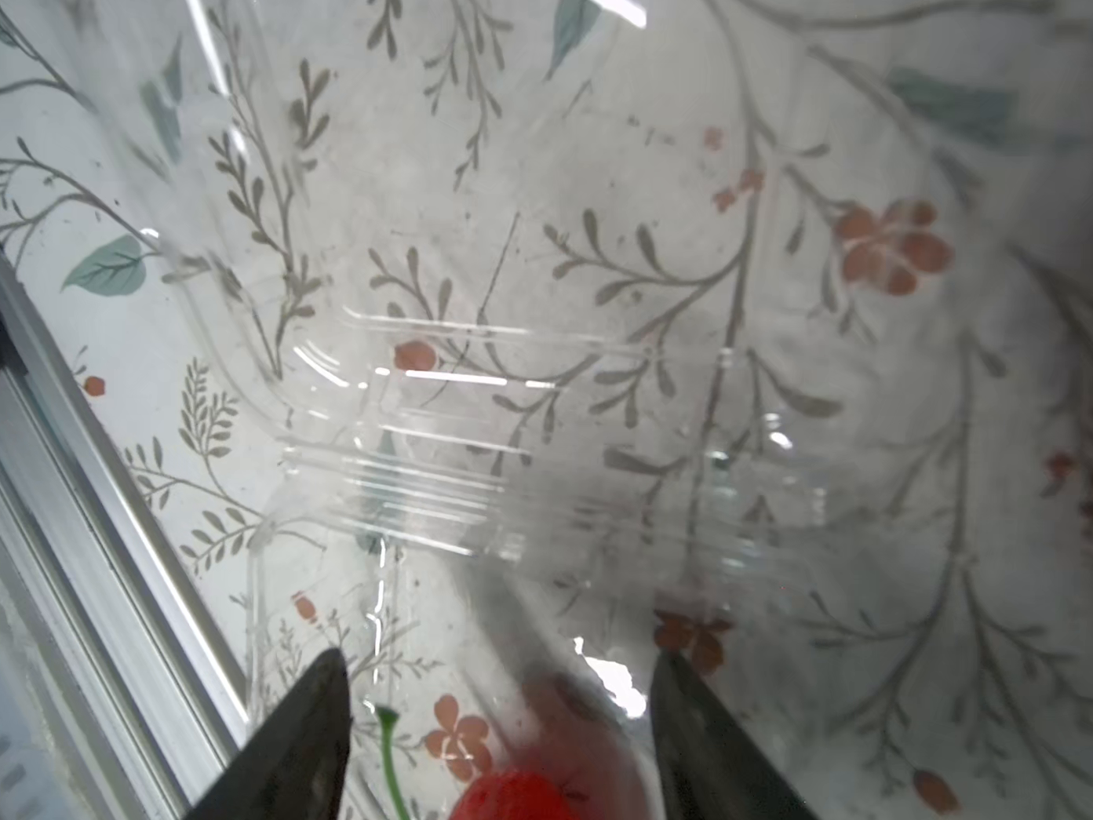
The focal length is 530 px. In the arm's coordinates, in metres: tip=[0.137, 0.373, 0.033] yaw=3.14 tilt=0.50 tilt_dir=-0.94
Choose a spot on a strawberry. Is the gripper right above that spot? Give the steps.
Strawberry: at (525, 811)
Spot straight below the gripper: (540, 619)
Error right in the image ≈ 0.000 m
Error up in the image ≈ -0.034 m
Image right, in the arm's axes = (cos(yaw), sin(yaw)) = (cos(3.14), sin(3.14)) = (-1.000, 0.002)
Image up, in the arm's axes = (-sin(yaw), cos(yaw)) = (-0.002, -1.000)
Move = error right · image right + error up · image up = 0.000 · (-1.000, 0.002) + (-0.034) · (-0.002, -1.000) = (0.000, 0.034) m
Target = tip + move = (0.137, 0.373) + (0.000, 0.034) = (0.137, 0.407) m
Distance to move = √(0.000² + 0.034²) = 0.034 m
Lined up (within 0.02 m)? 0.034 ≥ 0.02, so no
